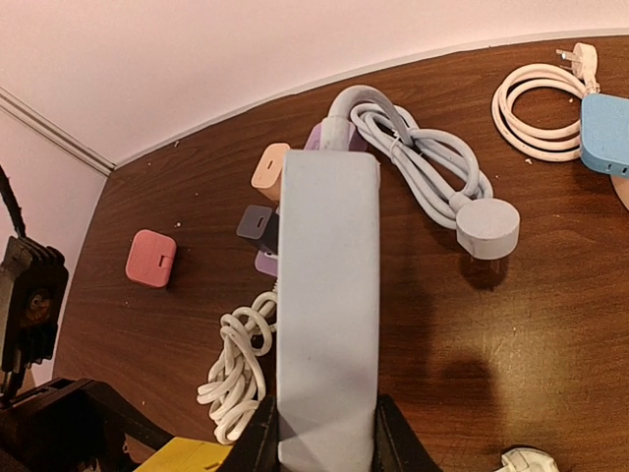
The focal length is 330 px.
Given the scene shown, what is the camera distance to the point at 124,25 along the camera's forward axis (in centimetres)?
34.2

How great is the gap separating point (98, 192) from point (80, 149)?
112 mm

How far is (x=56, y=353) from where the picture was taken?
50.1 centimetres

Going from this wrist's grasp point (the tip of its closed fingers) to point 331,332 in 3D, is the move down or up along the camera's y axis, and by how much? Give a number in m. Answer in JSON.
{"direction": "up", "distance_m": 0.030}

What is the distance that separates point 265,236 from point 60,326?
59.3 cm

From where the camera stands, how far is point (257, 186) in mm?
264

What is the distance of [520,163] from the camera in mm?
238

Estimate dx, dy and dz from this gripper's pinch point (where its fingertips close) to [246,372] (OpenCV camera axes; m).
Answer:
(-0.065, 0.065, 0.175)

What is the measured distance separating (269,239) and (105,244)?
1.467 feet

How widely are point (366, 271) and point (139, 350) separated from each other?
400mm

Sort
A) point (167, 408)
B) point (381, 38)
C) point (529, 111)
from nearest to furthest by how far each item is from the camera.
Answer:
point (529, 111) < point (167, 408) < point (381, 38)

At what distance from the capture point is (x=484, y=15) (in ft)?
0.952

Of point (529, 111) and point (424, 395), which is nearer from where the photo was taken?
point (424, 395)

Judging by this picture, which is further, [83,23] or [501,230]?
[83,23]

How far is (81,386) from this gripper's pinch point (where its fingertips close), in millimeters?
140

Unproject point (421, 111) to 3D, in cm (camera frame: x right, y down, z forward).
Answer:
(10.2, -12.2, 30.8)

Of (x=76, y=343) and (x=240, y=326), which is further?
(x=76, y=343)

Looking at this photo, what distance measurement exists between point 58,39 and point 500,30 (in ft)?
2.056

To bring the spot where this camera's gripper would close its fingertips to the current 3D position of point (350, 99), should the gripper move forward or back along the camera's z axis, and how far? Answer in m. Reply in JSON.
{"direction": "forward", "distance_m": 0.026}

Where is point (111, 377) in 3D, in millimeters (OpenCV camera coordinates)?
(-295, 203, 380)

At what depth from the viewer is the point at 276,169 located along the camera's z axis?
0.858 feet

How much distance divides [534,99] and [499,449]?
0.294 meters

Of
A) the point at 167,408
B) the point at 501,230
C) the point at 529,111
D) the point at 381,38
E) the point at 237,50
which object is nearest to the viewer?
the point at 501,230

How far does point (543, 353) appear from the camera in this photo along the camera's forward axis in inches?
7.06

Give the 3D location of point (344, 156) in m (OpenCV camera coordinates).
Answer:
(0.007, -0.021, 0.090)

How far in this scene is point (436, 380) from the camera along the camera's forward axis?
0.684ft

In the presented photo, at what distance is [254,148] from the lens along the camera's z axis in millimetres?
408
